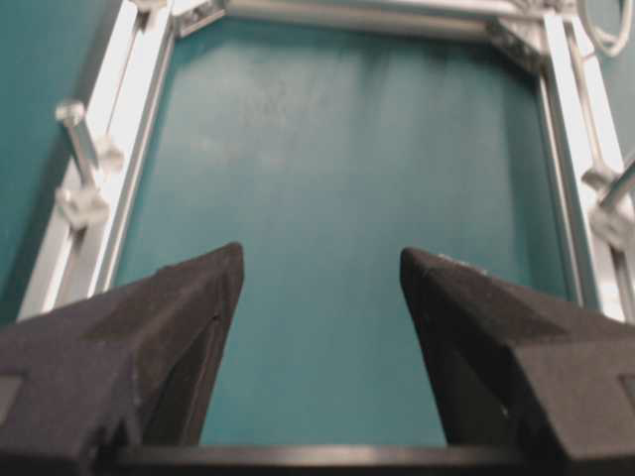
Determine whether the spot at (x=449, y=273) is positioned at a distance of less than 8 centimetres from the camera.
No.
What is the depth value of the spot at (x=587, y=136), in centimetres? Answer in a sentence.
From the viewpoint of this photo, the spot at (x=587, y=136) is 37.3 centimetres away.
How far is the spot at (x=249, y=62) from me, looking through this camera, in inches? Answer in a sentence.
The spot at (x=249, y=62) is at a depth of 16.6 inches.
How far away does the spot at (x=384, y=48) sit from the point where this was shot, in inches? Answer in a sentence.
Seen from the camera, the spot at (x=384, y=48) lies at a depth of 17.3 inches.
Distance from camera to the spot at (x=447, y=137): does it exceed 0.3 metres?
Yes.
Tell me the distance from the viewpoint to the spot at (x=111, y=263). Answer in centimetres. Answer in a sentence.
From the viewpoint of this photo, the spot at (x=111, y=263) is 32.3 centimetres away.
